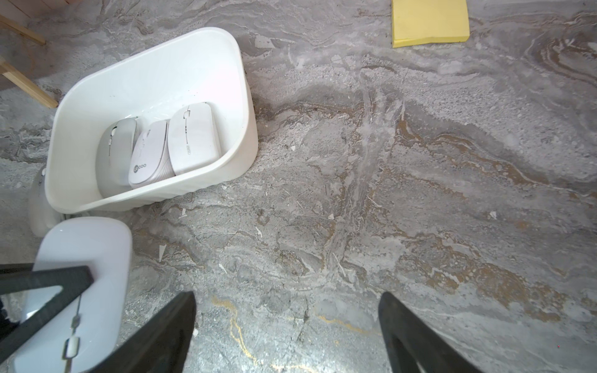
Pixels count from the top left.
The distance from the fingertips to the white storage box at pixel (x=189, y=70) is 0.290 m.
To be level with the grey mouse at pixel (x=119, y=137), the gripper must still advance 0.219 m.
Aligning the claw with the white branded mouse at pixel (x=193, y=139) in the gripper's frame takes 0.111 m to the left and 0.022 m up.
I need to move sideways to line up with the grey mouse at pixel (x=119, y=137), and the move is 0.233 m to the left.
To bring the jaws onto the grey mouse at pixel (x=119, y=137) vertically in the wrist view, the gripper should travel 0.012 m up.
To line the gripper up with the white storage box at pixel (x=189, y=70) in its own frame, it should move 0.129 m to the left and 0.089 m up.
